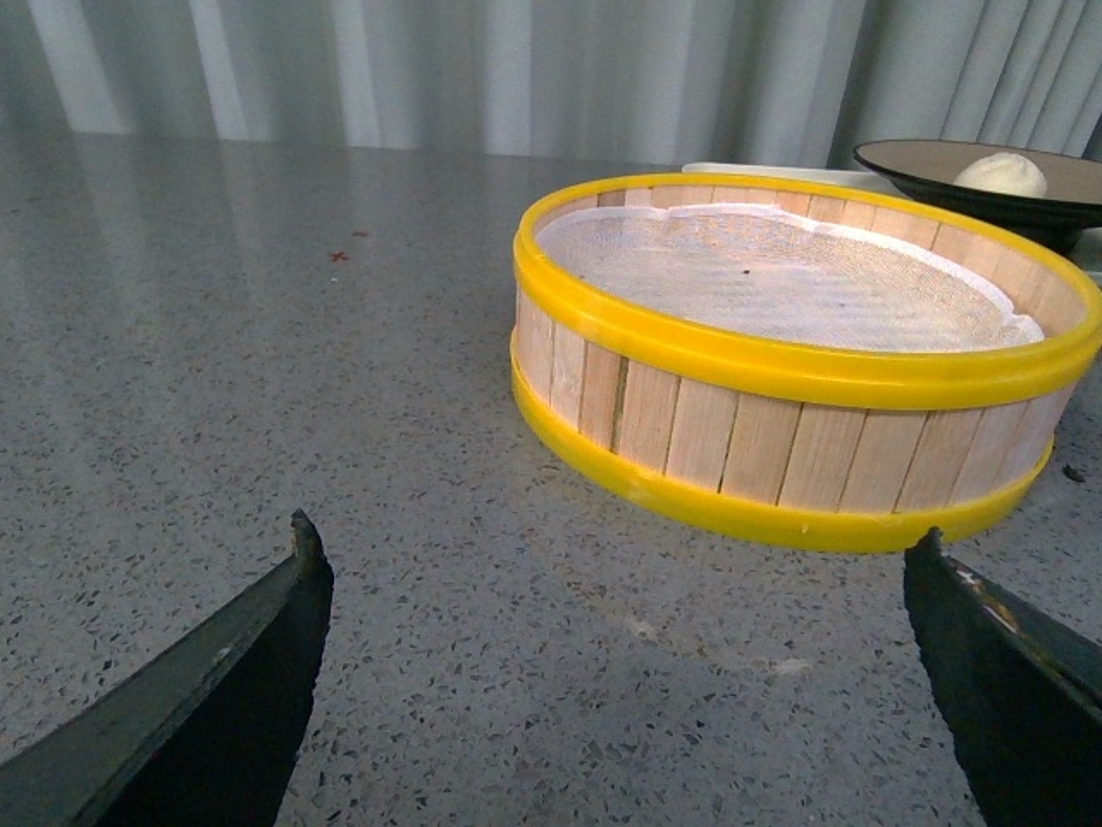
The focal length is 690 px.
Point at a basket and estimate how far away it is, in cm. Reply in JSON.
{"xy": [751, 438], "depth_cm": 20.2}
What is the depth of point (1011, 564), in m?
0.216
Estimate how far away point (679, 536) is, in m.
0.220
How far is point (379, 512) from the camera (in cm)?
22.3
